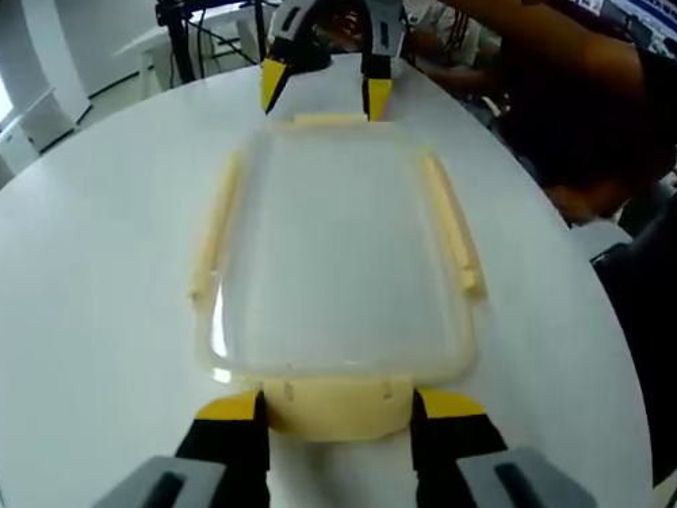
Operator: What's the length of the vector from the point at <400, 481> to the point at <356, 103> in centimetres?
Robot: 31.0 cm
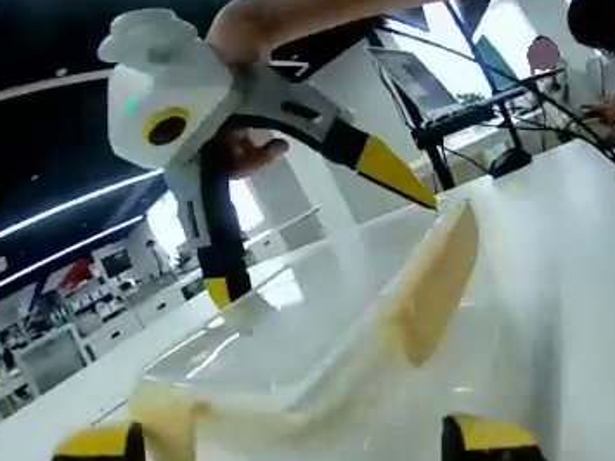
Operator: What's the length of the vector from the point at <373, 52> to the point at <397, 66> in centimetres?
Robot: 8.8 cm
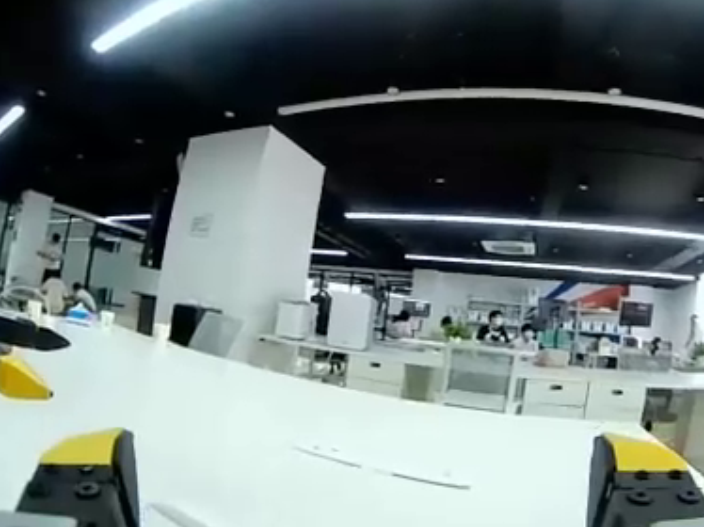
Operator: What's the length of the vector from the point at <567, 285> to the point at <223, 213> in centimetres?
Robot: 466.4 cm
